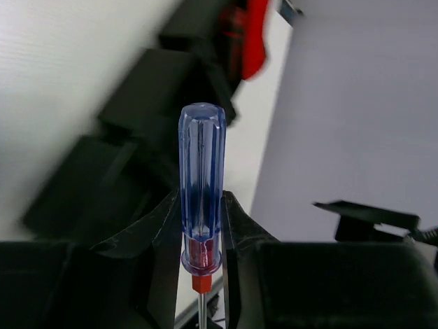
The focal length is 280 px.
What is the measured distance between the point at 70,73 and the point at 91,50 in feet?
0.101

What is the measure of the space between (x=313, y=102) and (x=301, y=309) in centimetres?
76.7

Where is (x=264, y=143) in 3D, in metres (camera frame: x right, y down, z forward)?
(0.123, -0.058, 0.752)

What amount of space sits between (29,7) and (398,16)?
697 mm

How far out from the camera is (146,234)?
85mm

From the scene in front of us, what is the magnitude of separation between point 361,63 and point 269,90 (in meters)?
0.228

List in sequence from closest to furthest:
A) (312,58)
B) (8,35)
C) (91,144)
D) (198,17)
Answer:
(8,35)
(91,144)
(198,17)
(312,58)

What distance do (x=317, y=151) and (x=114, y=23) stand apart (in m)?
0.613

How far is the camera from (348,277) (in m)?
0.031

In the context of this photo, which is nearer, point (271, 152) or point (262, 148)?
point (262, 148)

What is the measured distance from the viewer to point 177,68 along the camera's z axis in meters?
0.258

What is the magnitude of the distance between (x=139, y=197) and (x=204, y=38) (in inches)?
8.67

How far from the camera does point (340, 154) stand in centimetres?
72.0

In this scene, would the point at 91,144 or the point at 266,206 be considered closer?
the point at 91,144

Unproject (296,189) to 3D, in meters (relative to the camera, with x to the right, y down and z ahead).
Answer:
(0.223, 0.073, 0.791)

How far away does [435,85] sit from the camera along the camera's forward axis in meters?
0.604

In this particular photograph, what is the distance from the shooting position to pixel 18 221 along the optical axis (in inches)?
9.48

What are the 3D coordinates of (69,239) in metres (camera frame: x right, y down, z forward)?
(-0.114, 0.057, 0.205)

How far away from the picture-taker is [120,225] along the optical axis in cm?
35.9

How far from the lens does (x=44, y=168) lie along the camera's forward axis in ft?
0.826

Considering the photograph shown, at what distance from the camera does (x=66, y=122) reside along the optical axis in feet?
0.848

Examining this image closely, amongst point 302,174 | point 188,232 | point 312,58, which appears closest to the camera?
point 188,232

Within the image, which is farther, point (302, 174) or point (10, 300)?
point (302, 174)
